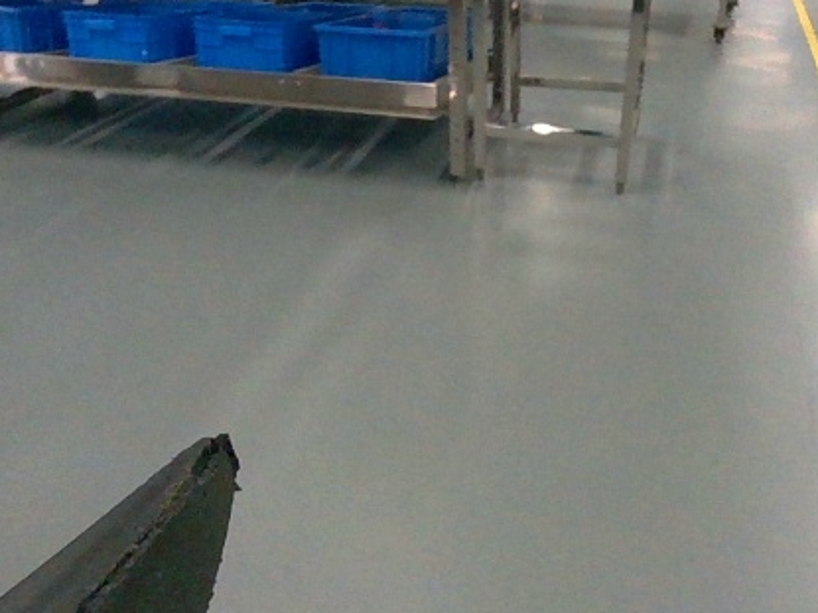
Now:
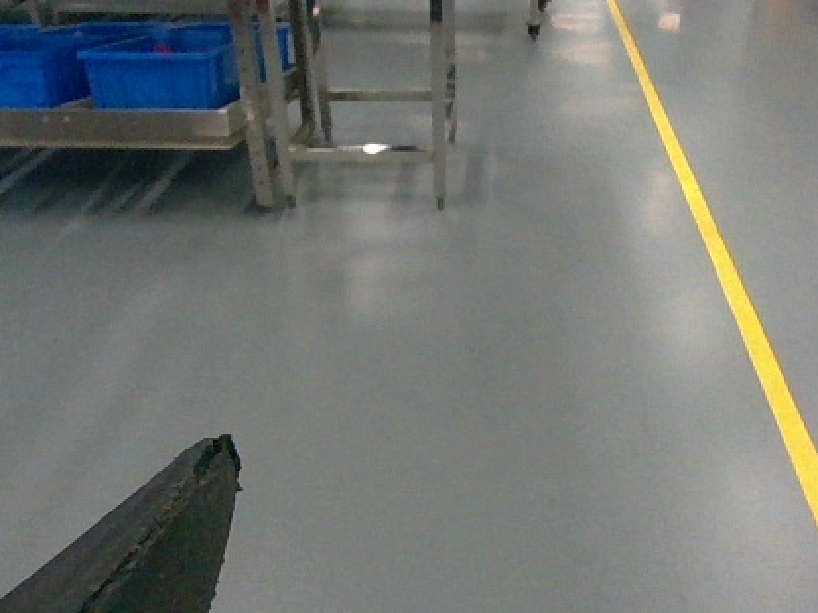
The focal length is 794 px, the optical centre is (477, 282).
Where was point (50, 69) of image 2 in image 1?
[288, 39]
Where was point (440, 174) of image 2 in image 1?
[623, 161]
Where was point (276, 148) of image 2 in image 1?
[474, 123]
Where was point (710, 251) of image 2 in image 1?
out of view
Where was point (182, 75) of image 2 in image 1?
[400, 51]
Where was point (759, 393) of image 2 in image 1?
out of view
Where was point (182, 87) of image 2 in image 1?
[399, 62]
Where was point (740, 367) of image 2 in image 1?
out of view
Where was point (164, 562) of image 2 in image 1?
on the gripper
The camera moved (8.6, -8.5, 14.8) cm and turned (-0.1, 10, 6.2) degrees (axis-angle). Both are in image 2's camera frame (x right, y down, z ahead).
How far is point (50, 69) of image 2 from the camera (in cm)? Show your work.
Same point in image 1: (288, 39)
Lens distortion: small
Corrected for the turn = (288, 39) rotated by (0.1, -10, -6.2) degrees = (106, 53)
Shift in x = 106 - 50 = 56 px
Pixels from centre = 106 - 477 = -371 px
Depth = (focal length * move right - pixels from centre * move ahead) / shift = (794 * 8.6 - (-371) * 14.8) / 56 = (6828.4 - (-5490.8)) / 56 = 12319.2 / 56 = 220.0 cm
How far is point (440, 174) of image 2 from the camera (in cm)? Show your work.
Same point in image 1: (623, 161)
Lens distortion: small
Corrected for the turn = (623, 161) rotated by (0.1, -10, -6.2) degrees = (469, 154)
Shift in x = 469 - 440 = 29 px
Pixels from centre = 469 - 477 = -8 px
Depth = (focal length * move right - pixels from centre * move ahead) / shift = (794 * 8.6 - (-8) * 14.8) / 29 = (6828.4 - (-118.4)) / 29 = 6946.8 / 29 = 239.5 cm
